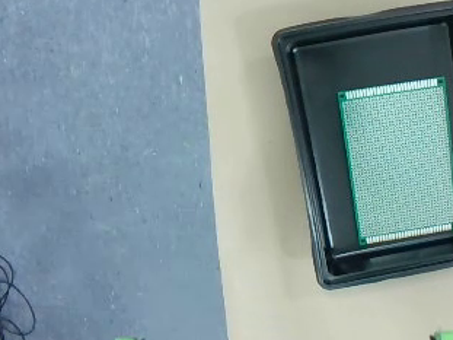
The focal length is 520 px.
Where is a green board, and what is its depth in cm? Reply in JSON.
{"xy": [396, 126], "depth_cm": 37.8}
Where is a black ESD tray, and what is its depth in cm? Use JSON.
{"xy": [399, 45], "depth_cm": 36.0}
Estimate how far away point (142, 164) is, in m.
1.316
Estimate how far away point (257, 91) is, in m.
0.376
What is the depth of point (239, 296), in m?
0.422
